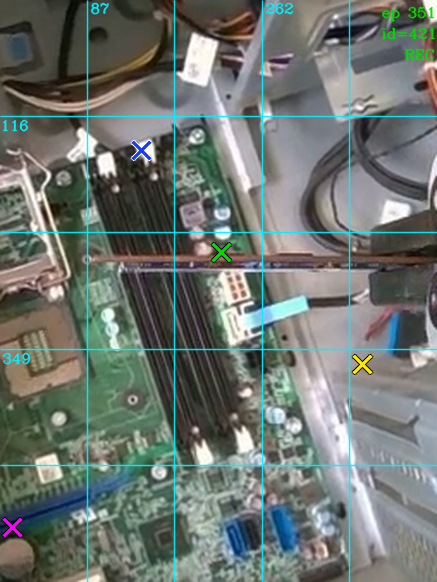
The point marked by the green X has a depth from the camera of 0.351 m.
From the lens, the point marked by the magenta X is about 0.325 m away.
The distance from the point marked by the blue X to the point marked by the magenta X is 0.196 m.
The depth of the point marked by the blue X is 0.336 m.
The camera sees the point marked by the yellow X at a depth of 0.367 m.
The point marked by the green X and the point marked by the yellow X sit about 0.097 m from each other.
